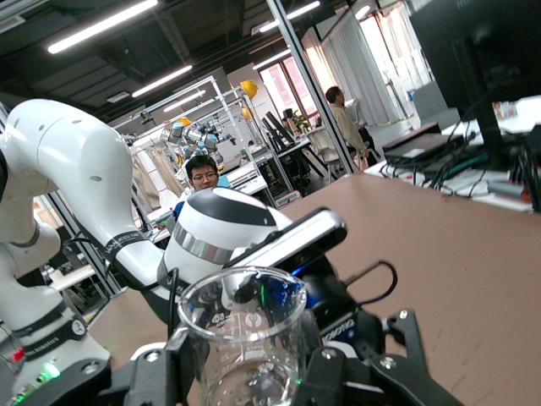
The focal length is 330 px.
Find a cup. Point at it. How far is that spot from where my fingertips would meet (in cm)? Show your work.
Where the fingertips would meet: at (250, 323), depth ≈ 16.4 cm
Cup: at (241, 313), depth ≈ 15.8 cm
Forward = object depth - fingertip depth = 15.8 - 16.4 = -0.6 cm
Right of the fingertips ≈ -0.4 cm
Down from the fingertips ≈ -0.7 cm
Total distance = √(forward² + right² + down²) = √((-0.6)² + (-0.4)² + (-0.7)²) = 1.0 cm
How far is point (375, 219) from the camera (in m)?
0.858
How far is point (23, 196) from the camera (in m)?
0.595
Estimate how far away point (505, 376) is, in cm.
33.8
